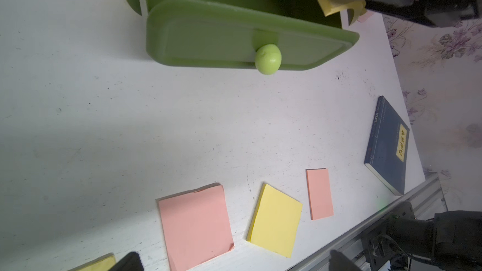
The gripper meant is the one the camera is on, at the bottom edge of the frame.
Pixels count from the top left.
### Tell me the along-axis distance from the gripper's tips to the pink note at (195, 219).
Projected onto the approach axis, the distance from the fingertips to the pink note at (195, 219) comes to 98 millimetres.

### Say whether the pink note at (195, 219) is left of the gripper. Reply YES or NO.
YES

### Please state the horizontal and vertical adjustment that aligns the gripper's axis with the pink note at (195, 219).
The sideways and vertical offset from the gripper's axis to the pink note at (195, 219) is 51 millimetres to the left and 70 millimetres down.

